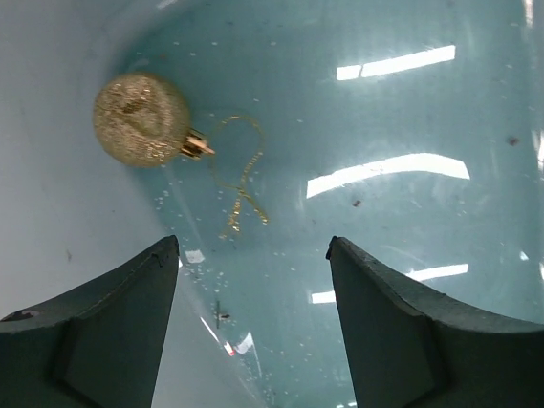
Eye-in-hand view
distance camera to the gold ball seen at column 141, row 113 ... 14.1 centimeters
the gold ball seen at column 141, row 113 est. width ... 3.7 centimeters
